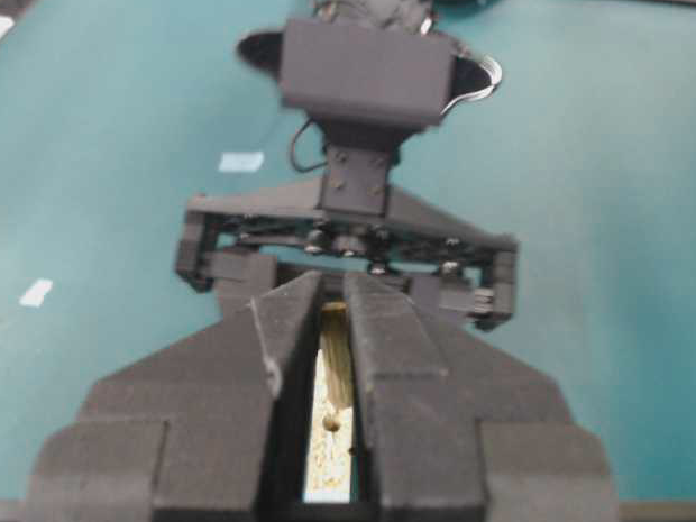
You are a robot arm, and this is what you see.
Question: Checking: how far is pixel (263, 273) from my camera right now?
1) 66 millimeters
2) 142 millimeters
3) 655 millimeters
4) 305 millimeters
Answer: 4) 305 millimeters

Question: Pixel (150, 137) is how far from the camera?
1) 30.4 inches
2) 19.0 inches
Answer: 2) 19.0 inches

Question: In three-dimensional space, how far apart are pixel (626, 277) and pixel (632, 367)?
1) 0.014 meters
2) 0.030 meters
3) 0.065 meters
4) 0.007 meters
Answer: 3) 0.065 meters

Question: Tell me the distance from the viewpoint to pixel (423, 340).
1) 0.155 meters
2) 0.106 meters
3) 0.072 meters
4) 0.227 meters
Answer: 2) 0.106 meters

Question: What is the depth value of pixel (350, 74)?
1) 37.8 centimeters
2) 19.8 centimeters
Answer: 2) 19.8 centimeters

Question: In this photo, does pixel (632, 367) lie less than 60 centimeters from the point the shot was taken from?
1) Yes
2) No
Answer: 1) Yes

